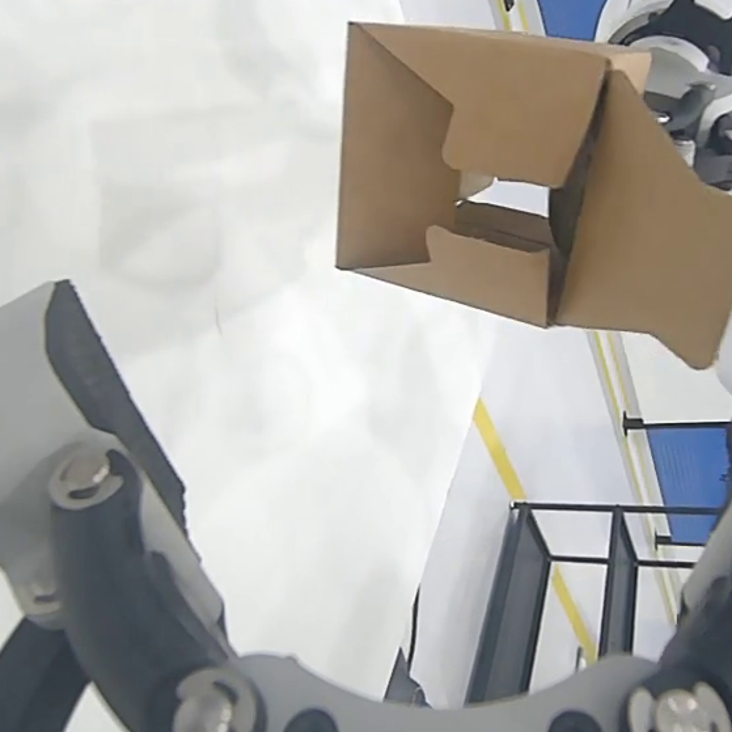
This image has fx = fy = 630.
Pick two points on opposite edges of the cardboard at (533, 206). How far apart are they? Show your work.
Physical size ≈ 8.2 cm
Opposite edges: (505, 316), (577, 42)
Size in the image = sqrt((577 - 505)^2 + (316 - 42)^2) = 283 px
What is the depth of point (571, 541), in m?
2.710
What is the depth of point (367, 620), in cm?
42.4
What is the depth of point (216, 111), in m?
0.327
